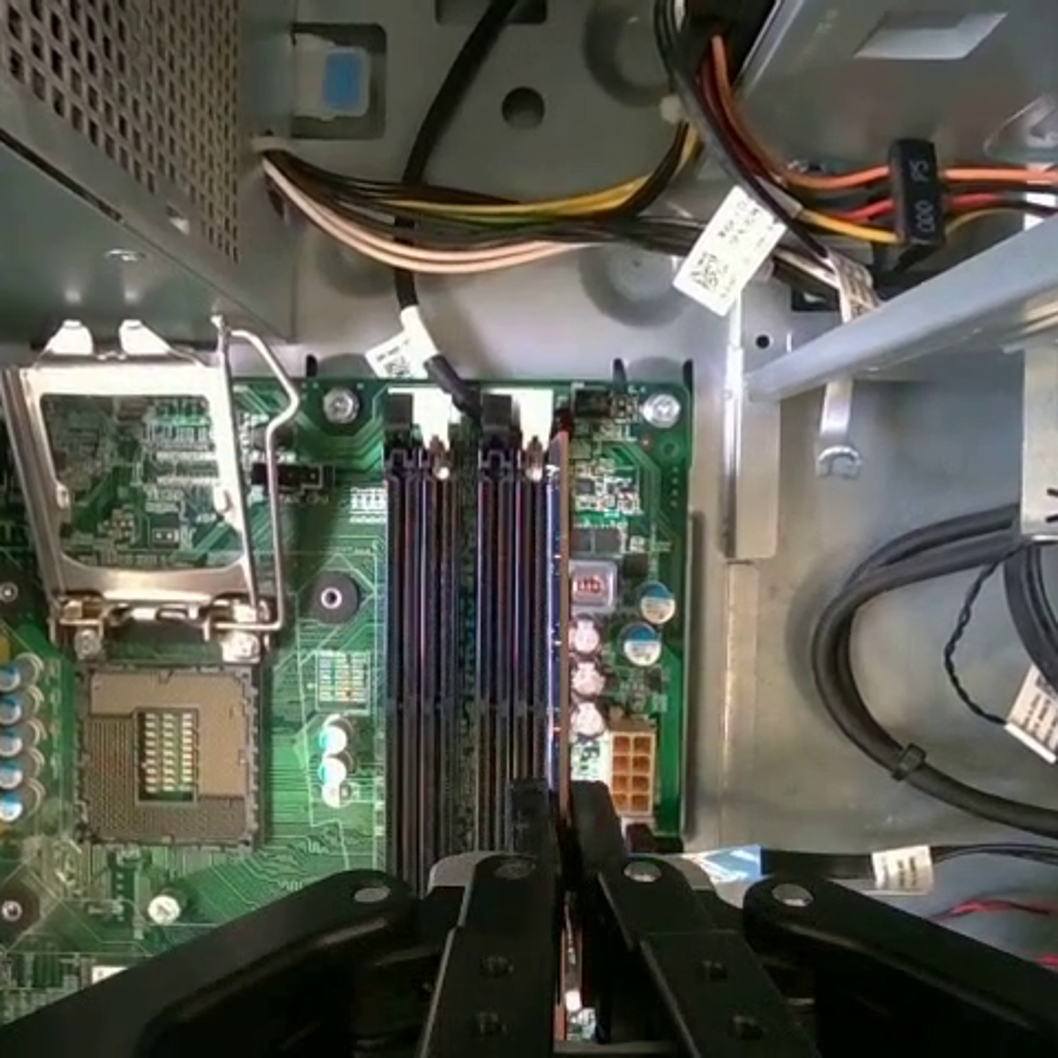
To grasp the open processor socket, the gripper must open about 0.040m.
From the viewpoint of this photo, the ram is 0.189m away.
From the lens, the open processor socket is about 0.200m away.
